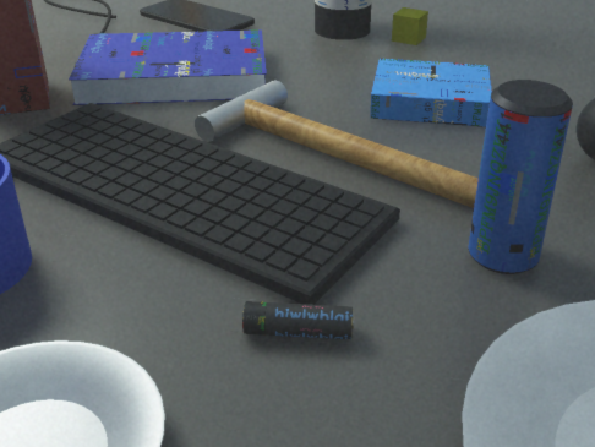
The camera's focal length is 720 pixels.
Camera-to-battery located at 298,320 range? Roughly is fine.
about 46 cm
Camera-to-phone located at 196,16 range? Roughly is fine.
about 99 cm
Camera-to-hammer located at 333,142 range? Roughly is fine.
about 65 cm
